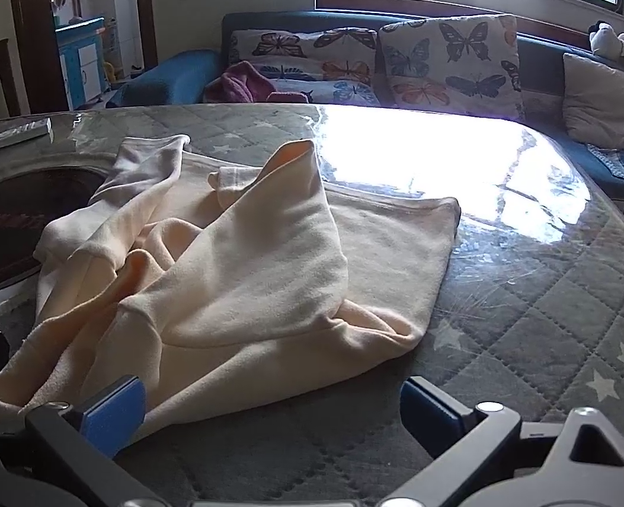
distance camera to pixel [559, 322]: 24 cm.
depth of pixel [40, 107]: 214 cm.
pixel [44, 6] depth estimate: 189 cm.
